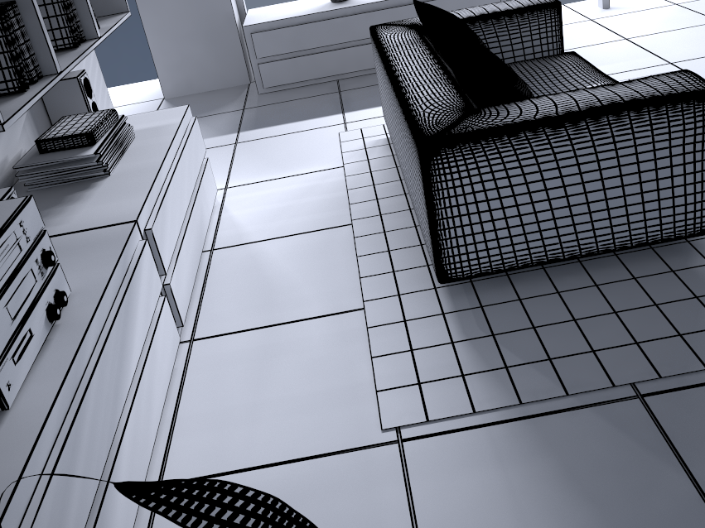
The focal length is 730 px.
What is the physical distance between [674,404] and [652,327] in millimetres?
303

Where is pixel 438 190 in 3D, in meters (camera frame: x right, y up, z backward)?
(0.25, 0.21, -2.12)

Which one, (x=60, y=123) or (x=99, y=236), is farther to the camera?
(x=60, y=123)

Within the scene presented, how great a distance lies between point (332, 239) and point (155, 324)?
0.89 m

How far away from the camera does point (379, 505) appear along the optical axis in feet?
5.54

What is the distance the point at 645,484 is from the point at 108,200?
1.72m

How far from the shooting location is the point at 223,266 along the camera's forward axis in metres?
2.77

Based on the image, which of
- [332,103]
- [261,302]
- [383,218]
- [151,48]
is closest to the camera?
[261,302]

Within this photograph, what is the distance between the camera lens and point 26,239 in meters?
1.63

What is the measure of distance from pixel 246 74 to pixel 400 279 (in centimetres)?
294

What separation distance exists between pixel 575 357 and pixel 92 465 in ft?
4.01

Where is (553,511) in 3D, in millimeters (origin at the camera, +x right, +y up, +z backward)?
(427, -523, -1589)

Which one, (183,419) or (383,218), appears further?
(383,218)

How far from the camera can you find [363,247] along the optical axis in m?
2.70

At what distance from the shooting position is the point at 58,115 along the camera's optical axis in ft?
9.83

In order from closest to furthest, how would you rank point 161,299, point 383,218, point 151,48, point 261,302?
1. point 161,299
2. point 261,302
3. point 383,218
4. point 151,48

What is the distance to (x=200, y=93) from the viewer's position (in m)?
4.95

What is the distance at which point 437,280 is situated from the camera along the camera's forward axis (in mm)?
2275

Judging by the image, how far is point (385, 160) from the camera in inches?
133

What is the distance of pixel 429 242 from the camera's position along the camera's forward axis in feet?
7.48

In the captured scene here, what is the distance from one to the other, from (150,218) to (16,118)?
1.56ft

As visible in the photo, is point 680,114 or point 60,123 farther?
point 60,123

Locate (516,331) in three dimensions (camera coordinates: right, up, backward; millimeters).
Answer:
(474, -193, -2123)
